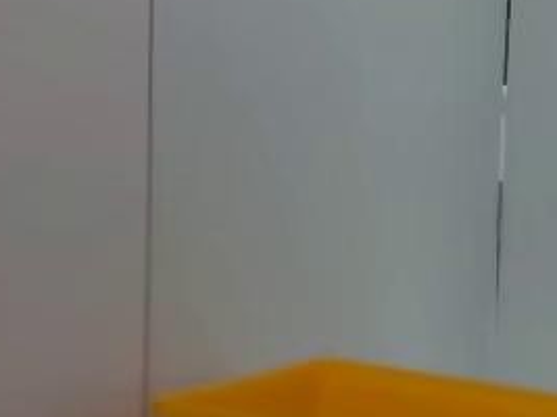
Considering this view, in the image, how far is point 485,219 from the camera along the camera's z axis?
0.990 meters

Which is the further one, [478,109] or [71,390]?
[478,109]

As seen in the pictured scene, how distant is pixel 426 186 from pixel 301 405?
26.0 centimetres

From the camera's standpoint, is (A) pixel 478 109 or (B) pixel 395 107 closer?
(B) pixel 395 107

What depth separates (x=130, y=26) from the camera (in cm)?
66.1

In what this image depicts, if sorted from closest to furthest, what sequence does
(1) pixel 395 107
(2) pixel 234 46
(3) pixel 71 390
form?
(3) pixel 71 390 < (2) pixel 234 46 < (1) pixel 395 107

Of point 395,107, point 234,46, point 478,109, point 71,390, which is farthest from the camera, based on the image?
point 478,109

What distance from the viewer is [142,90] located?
67.2cm

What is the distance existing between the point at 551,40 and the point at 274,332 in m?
0.354

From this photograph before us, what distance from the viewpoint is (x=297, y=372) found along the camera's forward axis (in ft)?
2.311

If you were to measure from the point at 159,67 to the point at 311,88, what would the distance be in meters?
0.138

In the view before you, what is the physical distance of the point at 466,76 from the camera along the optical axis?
0.946 meters

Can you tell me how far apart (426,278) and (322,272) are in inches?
5.36

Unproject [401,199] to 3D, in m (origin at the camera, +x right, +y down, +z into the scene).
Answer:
(0.086, -0.007, 0.884)

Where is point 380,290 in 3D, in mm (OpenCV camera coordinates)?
(71, 57, 873)

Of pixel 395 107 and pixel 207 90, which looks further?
pixel 395 107

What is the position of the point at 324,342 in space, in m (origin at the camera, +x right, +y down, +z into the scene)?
(0.030, 0.088, 0.822)

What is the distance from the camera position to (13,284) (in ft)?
2.004

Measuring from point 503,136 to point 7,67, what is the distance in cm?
50.1

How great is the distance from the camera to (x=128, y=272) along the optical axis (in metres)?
0.673

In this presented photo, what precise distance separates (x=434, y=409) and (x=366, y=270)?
200 millimetres

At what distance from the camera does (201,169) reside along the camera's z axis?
713 millimetres

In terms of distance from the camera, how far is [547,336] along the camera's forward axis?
985 millimetres
